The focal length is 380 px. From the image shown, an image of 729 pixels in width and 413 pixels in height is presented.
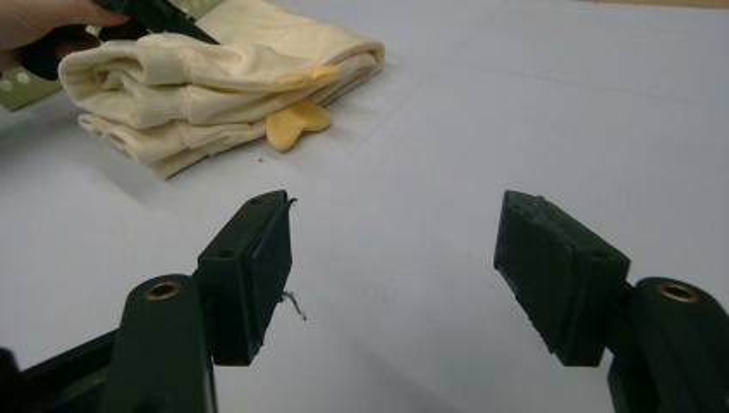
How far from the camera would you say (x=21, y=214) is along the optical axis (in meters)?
0.248

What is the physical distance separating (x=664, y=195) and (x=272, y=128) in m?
0.235

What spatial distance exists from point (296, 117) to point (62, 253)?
0.164m

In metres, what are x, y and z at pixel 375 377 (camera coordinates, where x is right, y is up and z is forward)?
(0.005, -0.069, 0.151)

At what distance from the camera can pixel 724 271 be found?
0.163m

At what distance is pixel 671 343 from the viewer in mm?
57

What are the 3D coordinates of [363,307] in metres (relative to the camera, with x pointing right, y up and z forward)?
(0.000, -0.047, 0.172)

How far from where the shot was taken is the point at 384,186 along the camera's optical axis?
223 millimetres

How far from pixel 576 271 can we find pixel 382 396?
10.1 cm

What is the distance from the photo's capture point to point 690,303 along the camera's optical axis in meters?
0.064

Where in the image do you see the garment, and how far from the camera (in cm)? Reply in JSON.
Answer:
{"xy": [224, 67], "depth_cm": 24.6}

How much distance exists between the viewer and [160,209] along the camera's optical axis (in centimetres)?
23.4

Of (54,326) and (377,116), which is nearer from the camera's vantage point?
(54,326)

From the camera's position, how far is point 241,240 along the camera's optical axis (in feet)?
0.250

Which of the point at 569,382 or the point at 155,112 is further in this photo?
the point at 155,112

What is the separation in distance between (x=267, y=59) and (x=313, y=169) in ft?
0.285

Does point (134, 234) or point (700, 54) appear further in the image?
point (700, 54)

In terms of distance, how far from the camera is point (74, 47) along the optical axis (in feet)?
0.977
